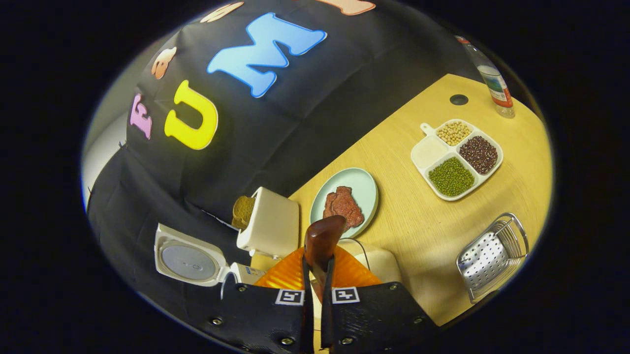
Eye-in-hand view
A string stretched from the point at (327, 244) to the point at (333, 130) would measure 47.3 centimetres.
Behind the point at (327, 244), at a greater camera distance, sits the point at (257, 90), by 33.3 centimetres.
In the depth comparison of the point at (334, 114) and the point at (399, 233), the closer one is the point at (399, 233).
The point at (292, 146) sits 55.4 centimetres from the camera.
